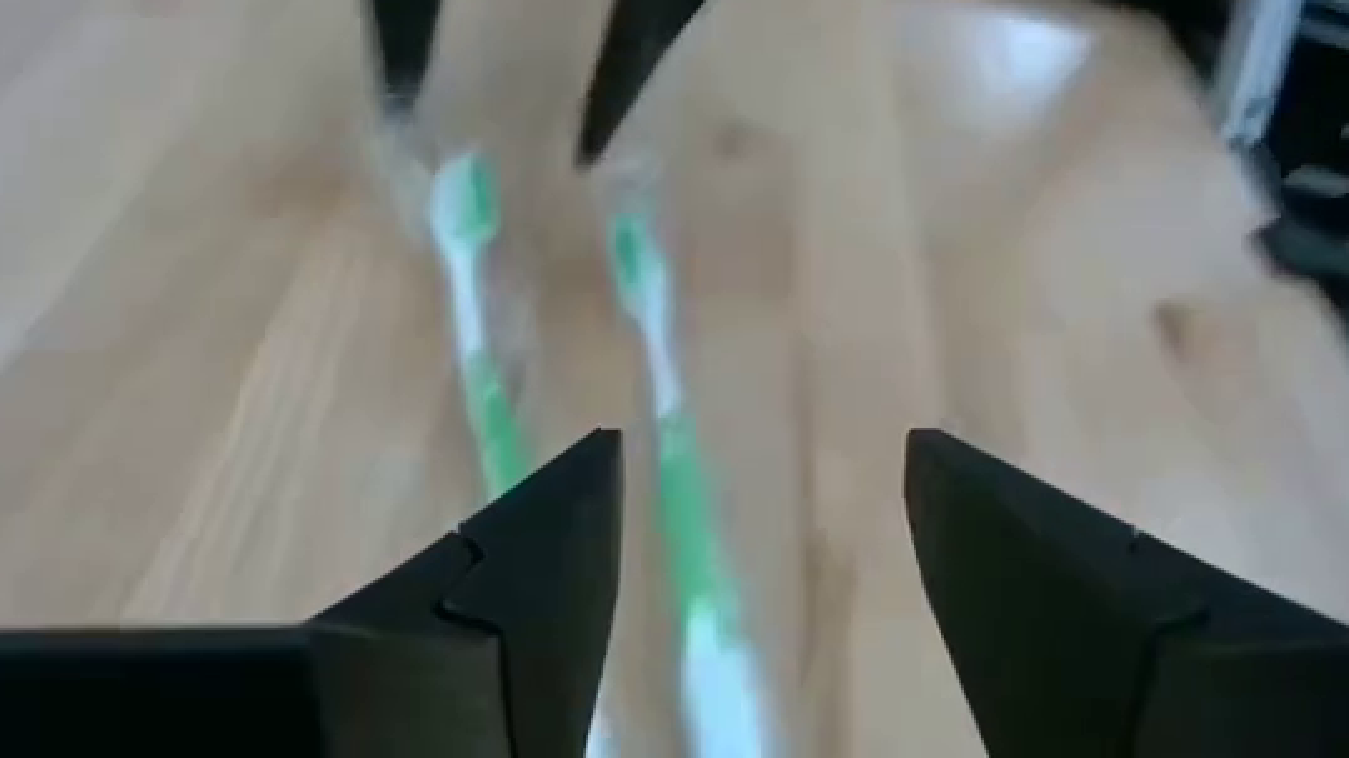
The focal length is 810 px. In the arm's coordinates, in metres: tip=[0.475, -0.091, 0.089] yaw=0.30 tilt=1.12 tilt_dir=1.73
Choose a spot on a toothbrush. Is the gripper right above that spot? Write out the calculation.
Toothbrush: pixel (722, 679)
Spot straight below the gripper: (623, 677)
Error right in the image ~ 0.021 m
Error up in the image ~ 0.001 m
Image right, in the arm's axes = (cos(yaw), sin(yaw)) = (cos(0.30), sin(0.30)) = (0.955, 0.296)
Image up, in the arm's axes = (-sin(yaw), cos(yaw)) = (-0.296, 0.955)
Move = error right * image right + error up * image up = 0.021 * (0.955, 0.296) + 0.001 * (-0.296, 0.955) = (0.020, 0.007) m
Goal = tip + move = (0.475, -0.091) + (0.020, 0.007) = (0.495, -0.084) m
Distance to move = sqrt(0.020**2 + 0.007**2) = 0.021 m
Lined up (within 0.02 m)? 0.021 >= 0.02, so no
